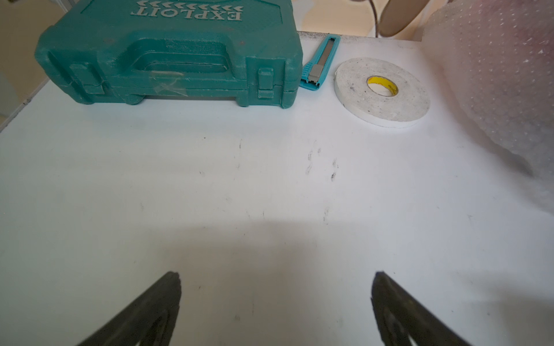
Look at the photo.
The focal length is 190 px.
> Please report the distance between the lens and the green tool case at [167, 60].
approx. 21.0 cm
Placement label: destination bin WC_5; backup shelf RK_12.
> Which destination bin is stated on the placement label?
WC_5
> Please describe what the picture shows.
A white work surface holds a green plastic case, a utility knife and a roll of tape, with bubble wrap at the right and two dark gripper fingers at the bottom edge.
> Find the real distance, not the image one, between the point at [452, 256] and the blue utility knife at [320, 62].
approx. 24.8 cm
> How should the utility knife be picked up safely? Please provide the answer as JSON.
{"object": "utility knife", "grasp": "by the handle", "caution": "keep clear of the blade end and ensure the blade is retracted before moving it"}
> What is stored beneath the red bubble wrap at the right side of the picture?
The bubble wrap is clear, not red, and nothing can be identified beneath it.
